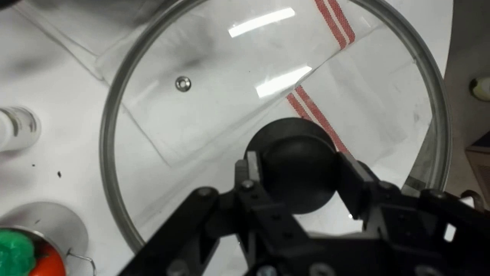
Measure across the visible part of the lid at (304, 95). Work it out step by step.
Actual size ≈ 23.8 cm
Edge pixels: (100, 137), (437, 68)
Size in the image = √((437 − 100)² + (137 − 68)²) = 344 px
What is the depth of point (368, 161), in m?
0.373
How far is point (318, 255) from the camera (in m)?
0.079
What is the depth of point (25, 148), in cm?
28.5
